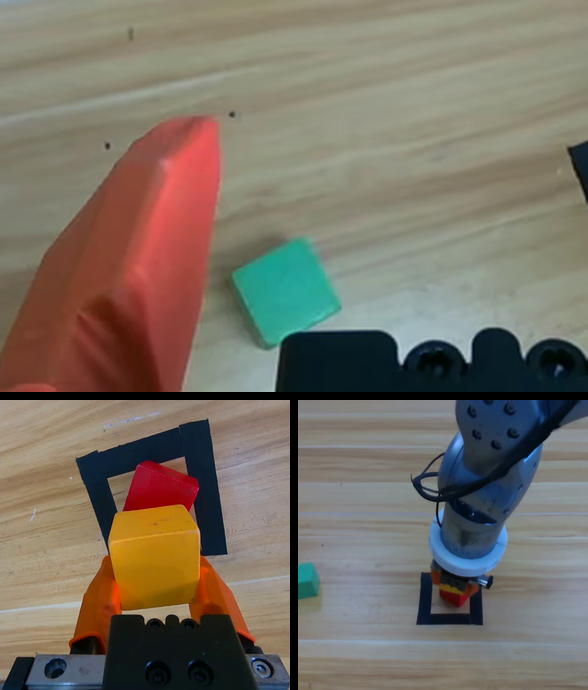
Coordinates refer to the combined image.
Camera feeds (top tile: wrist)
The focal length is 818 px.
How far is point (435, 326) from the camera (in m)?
0.443
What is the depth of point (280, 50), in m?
0.464
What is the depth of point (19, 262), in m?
0.402
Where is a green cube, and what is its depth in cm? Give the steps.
Position in the image: (284, 291)
Endpoints: (245, 312), (325, 272)
Size in the image = √((325 − 245)² + (312 − 272)²) = 89 px
Real size ≈ 4.3 cm
Distance = focal length × real size / size in the image = 818 × 4.3 / 89 = 39.5 cm
